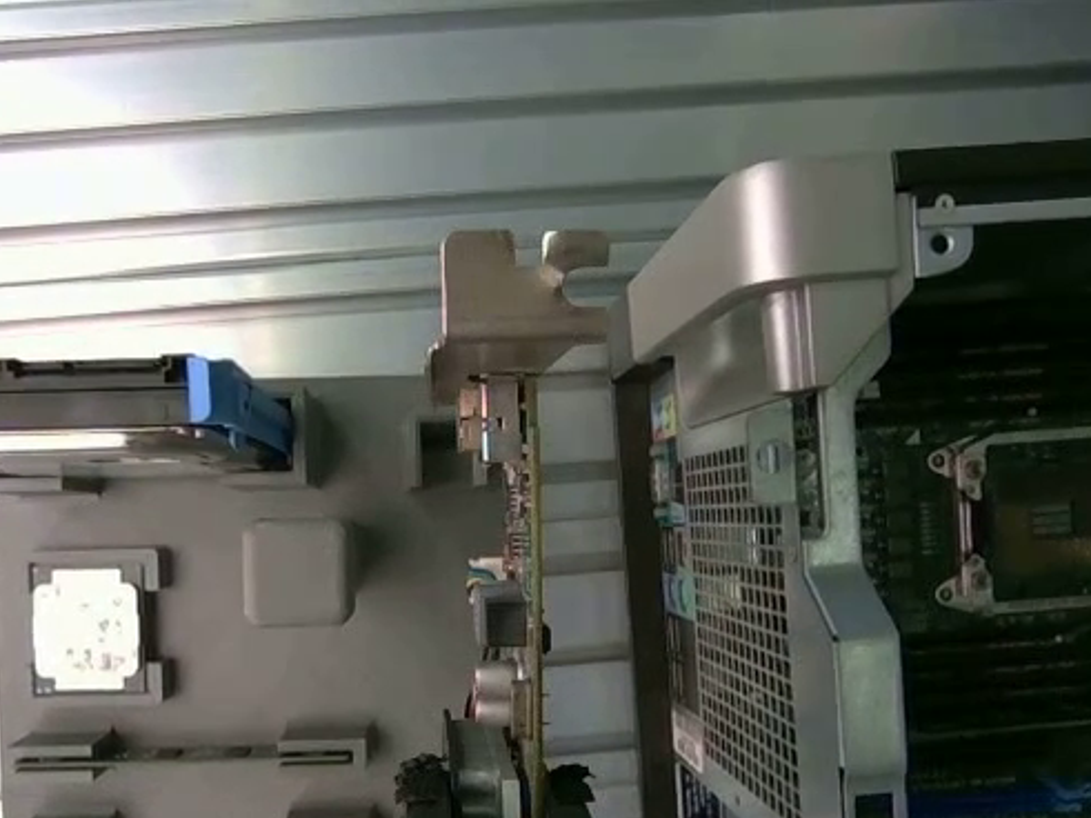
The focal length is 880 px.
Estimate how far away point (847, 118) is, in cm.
37.8
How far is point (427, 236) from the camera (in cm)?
37.8
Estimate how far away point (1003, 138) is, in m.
0.379
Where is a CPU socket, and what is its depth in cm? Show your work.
Pixel: (1052, 503)
Edge pixels: (1038, 432), (1050, 610)
Size in the image = sqrt((1050 - 1038)^2 + (610 - 432)^2) = 178 px
Actual size: about 7.5 cm
Distance from the camera = focal length * actual size / size in the image = 880 * 7.5 / 178 = 37.1 cm
